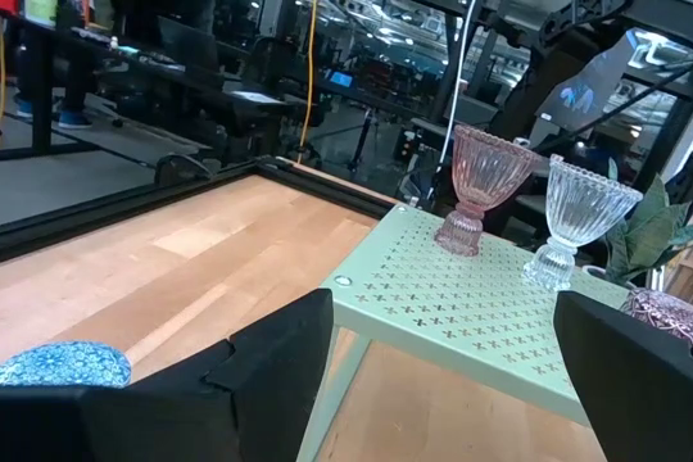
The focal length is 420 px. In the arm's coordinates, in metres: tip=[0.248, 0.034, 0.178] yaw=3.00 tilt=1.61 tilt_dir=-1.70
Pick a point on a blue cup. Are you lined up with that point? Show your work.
Blue cup: at (60, 366)
Spot straight below the gripper: below the image
Error right in the image: about -0.159 m
Error up in the image: about 0.097 m
Image right, in the arm's axes = (cos(yaw), sin(yaw)) = (cos(3.00), sin(3.00)) = (-0.990, 0.141)
Image up, in the arm's axes = (-sin(yaw), cos(yaw)) = (-0.141, -0.990)
Move = error right * image right + error up * image up = -0.159 * (-0.990, 0.141) + 0.097 * (-0.141, -0.990) = (0.144, -0.118) m
New position = tip + move = (0.248, 0.034) + (0.144, -0.118) = (0.392, -0.084) m
Distance to move = sqrt(0.144^2 + (-0.118)^2) = 0.186 m
Lined up (within 0.02 m)? 0.186 >= 0.02, so no
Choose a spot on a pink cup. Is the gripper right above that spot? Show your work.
Pink cup: at (478, 186)
Spot straight below the gripper: below the image
Error right in the image: about 0.042 m
Error up in the image: about 0.198 m
Image right, in the arm's axes = (cos(yaw), sin(yaw)) = (cos(3.00), sin(3.00)) = (-0.990, 0.141)
Image up, in the arm's axes = (-sin(yaw), cos(yaw)) = (-0.141, -0.990)
Move = error right * image right + error up * image up = 0.042 * (-0.990, 0.141) + 0.198 * (-0.141, -0.990) = (-0.069, -0.190) m
New position = tip + move = (0.248, 0.034) + (-0.069, -0.190) = (0.179, -0.156) m
Distance to move = sqrt((-0.069)^2 + (-0.190)^2) = 0.202 m
Lined up (within 0.02 m)? 0.202 >= 0.02, so no
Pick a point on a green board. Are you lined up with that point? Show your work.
Green board: at (503, 315)
Spot straight below the gripper: below the image
Error right in the image: about 0.071 m
Error up in the image: about 0.126 m
Image right, in the arm's axes = (cos(yaw), sin(yaw)) = (cos(3.00), sin(3.00)) = (-0.990, 0.141)
Image up, in the arm's axes = (-sin(yaw), cos(yaw)) = (-0.141, -0.990)
Move = error right * image right + error up * image up = 0.071 * (-0.990, 0.141) + 0.126 * (-0.141, -0.990) = (-0.088, -0.115) m
New position = tip + move = (0.248, 0.034) + (-0.088, -0.115) = (0.160, -0.081) m
Distance to move = sqrt((-0.088)^2 + (-0.115)^2) = 0.145 m
Lined up (within 0.02 m)? 0.145 >= 0.02, so no
